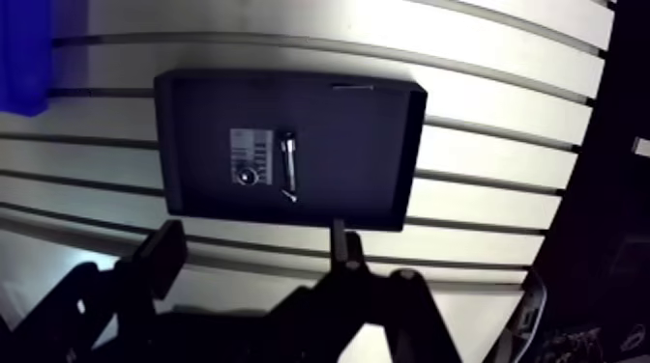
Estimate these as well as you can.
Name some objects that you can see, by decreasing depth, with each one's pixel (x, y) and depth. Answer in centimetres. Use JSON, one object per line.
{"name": "black tray", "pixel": [358, 138], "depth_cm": 30.4}
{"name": "blue plastic bin", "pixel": [25, 25], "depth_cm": 21.9}

